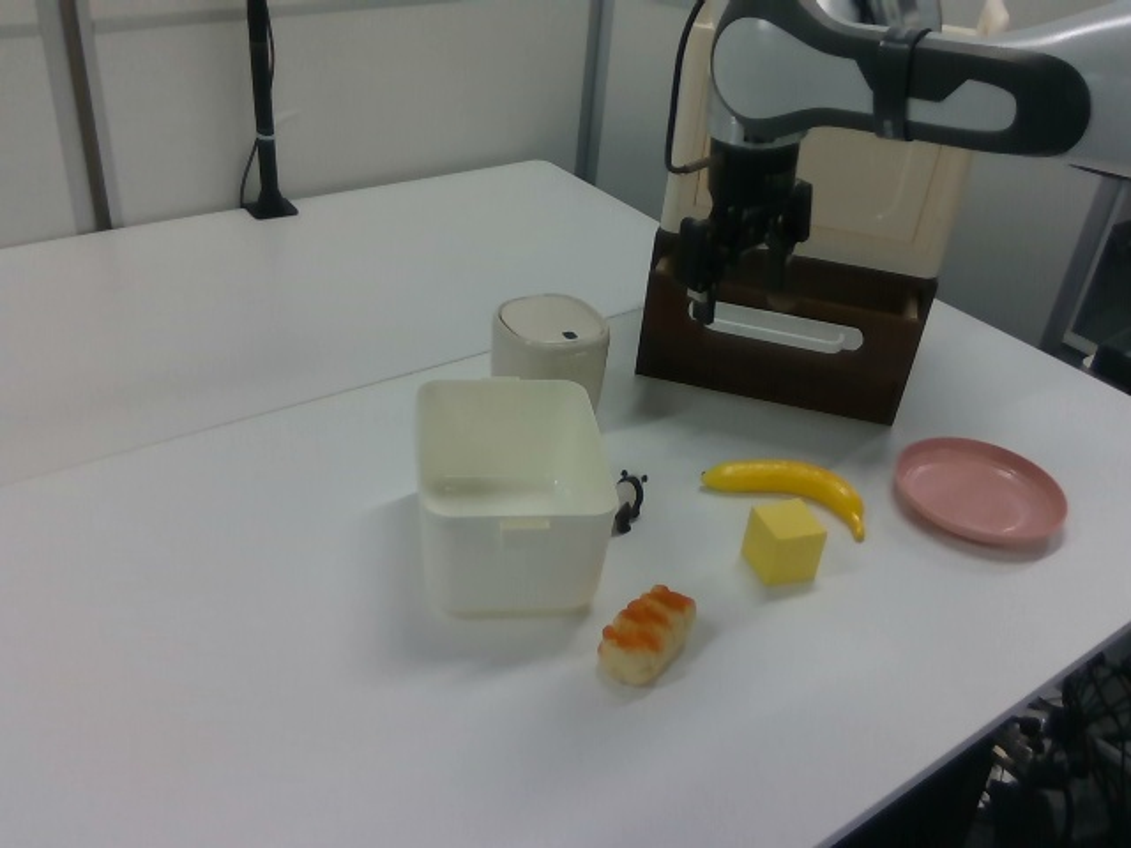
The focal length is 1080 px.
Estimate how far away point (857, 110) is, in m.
0.687
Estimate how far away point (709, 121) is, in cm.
88.7
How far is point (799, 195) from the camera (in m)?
0.971
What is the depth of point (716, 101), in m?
0.868
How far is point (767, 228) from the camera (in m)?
0.960
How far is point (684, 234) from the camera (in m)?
0.923
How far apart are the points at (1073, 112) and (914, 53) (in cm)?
9.8
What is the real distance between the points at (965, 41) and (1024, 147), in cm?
7.3
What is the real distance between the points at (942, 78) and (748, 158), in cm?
25.2
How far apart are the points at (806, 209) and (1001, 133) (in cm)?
35.0
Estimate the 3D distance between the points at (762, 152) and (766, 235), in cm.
9.1
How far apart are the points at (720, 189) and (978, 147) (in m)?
0.289
